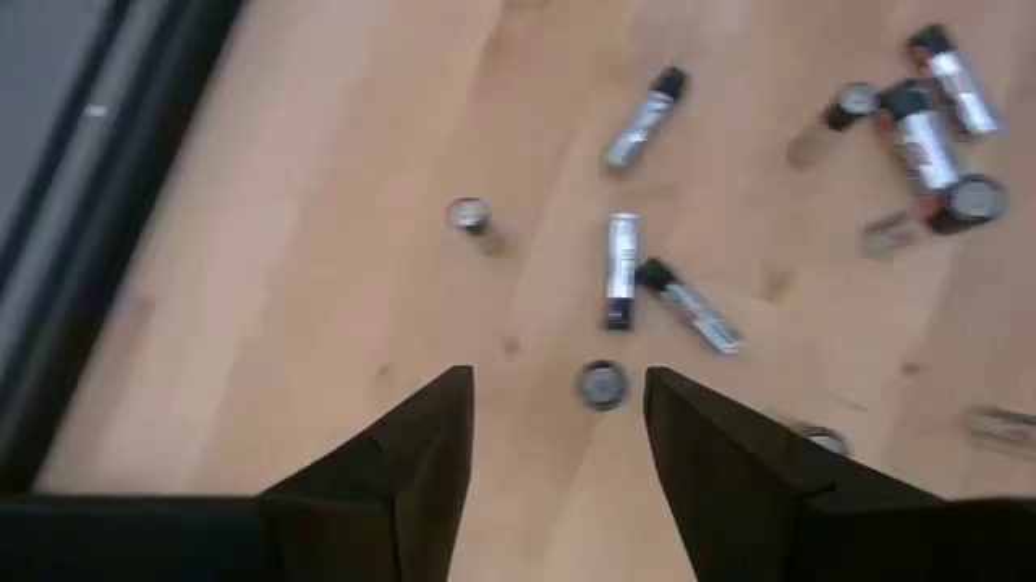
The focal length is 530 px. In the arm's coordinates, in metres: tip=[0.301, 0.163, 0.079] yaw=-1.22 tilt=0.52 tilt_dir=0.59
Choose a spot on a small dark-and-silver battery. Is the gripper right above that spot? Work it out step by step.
Small dark-and-silver battery: pixel (602, 387)
Where the gripper would land: (582, 383)
Gap right in the image ≈ 0.006 m
Gap up in the image ≈ -0.001 m
Image right, in the arm's axes = (cos(yaw), sin(yaw)) = (cos(-1.22), sin(-1.22)) = (0.344, -0.939)
Image up, in the arm's axes = (-sin(yaw), cos(yaw)) = (0.939, 0.344)
Move = gap right * image right + gap up * image up = 0.006 * (0.344, -0.939) + (-0.001) * (0.939, 0.344) = (0.001, -0.006) m
Goal = tip + move = (0.301, 0.163) + (0.001, -0.006) = (0.302, 0.157) m
Length of the move = sqrt(0.001^2 + (-0.006)^2) = 0.006 m
Lined up (within 0.02 m)? 0.006 < 0.02, so yes
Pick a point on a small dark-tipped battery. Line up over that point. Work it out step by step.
Small dark-tipped battery: pixel (664, 96)
Where the gripper would land: (582, 383)
Gap right in the image ≈ 0.032 m
Gap up in the image ≈ 0.104 m
Image right, in the arm's axes = (cos(yaw), sin(yaw)) = (cos(-1.22), sin(-1.22)) = (0.344, -0.939)
Image up, in the arm's axes = (-sin(yaw), cos(yaw)) = (0.939, 0.344)
Move = gap right * image right + gap up * image up = 0.032 * (0.344, -0.939) + 0.104 * (0.939, 0.344) = (0.109, 0.006) m
Goal = tip + move = (0.301, 0.163) + (0.109, 0.006) = (0.410, 0.169) m
Length of the move = sqrt(0.109^2 + 0.006^2) = 0.109 m
Lined up already (within 0.02 m)? 0.109 >= 0.02, so no
